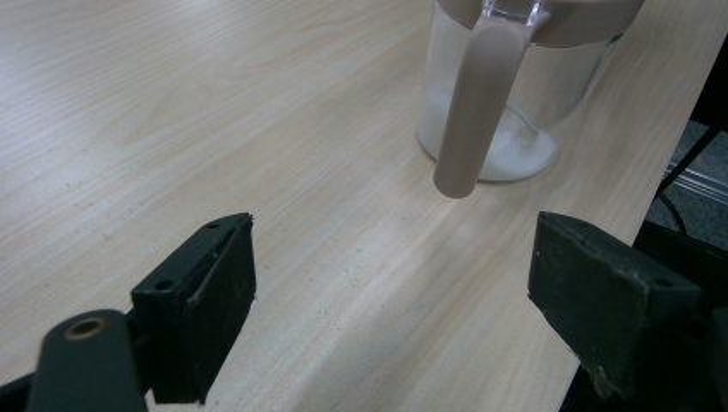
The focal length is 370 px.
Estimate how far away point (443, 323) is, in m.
0.149
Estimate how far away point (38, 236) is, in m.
0.171
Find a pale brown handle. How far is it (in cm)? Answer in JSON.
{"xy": [498, 40], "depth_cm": 11.5}
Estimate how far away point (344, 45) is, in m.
0.280
